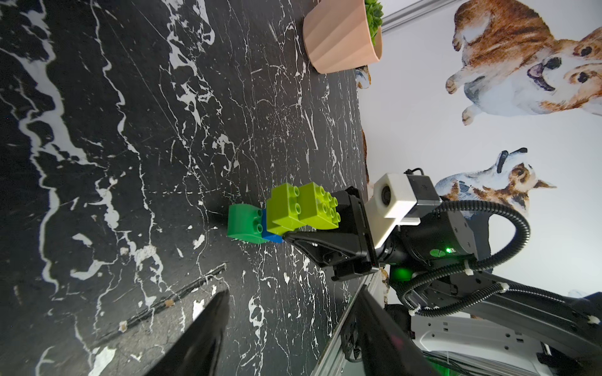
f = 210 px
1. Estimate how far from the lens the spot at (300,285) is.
Approximately 0.357m
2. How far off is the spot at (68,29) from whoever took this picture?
Approximately 0.142m
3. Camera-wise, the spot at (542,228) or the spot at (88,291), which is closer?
The spot at (88,291)
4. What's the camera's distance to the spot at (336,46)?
Approximately 0.375m
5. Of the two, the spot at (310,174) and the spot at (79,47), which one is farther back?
The spot at (310,174)
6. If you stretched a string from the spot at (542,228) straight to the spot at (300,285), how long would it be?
Approximately 0.705m
